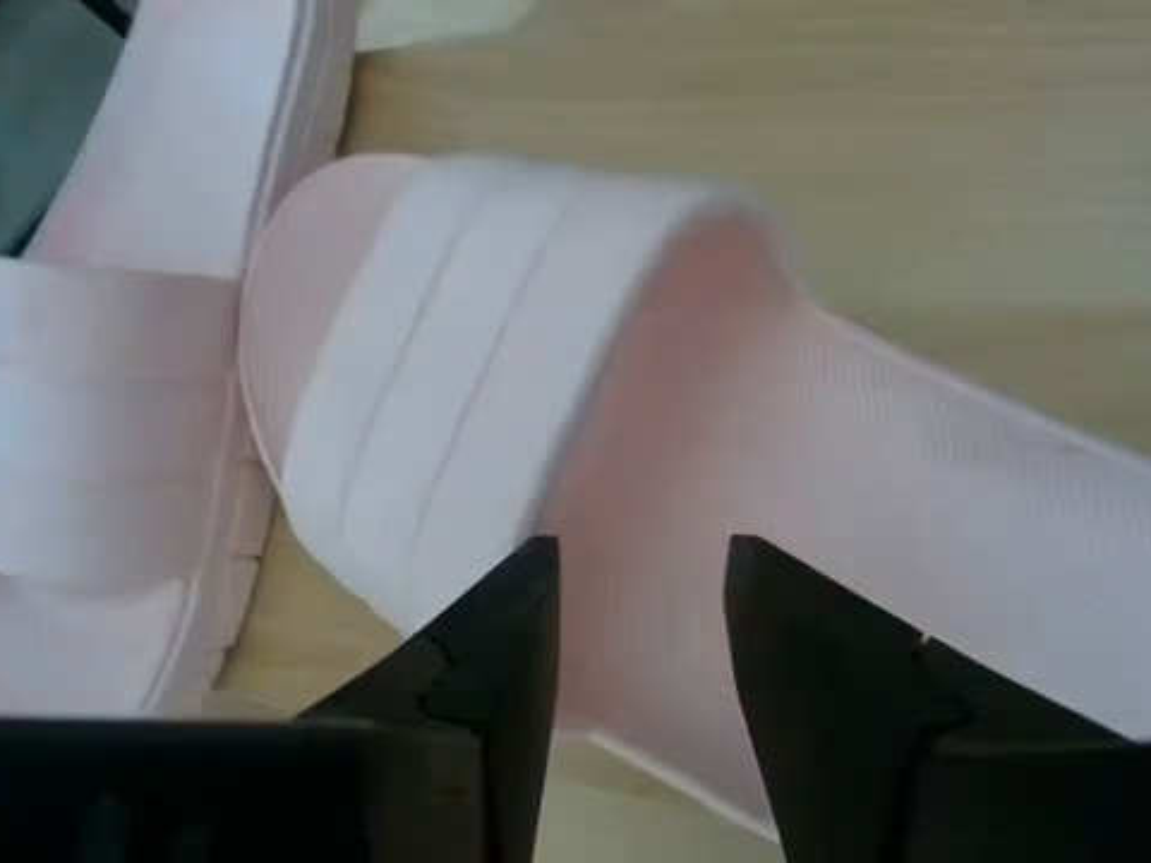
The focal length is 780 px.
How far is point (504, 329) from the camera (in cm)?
14.2
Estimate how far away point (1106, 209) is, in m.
0.157
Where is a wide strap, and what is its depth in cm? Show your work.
Position in the image: (63, 370)
Endpoints: (52, 580), (74, 269)
Size in the image = √((74 − 52)² + (580 − 269)²) = 312 px
Physical size ≈ 7.5 cm
Depth = focal length × physical size ÷ size in the image = 780 × 7.5 ÷ 312 = 18.8 cm
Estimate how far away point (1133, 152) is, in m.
0.158
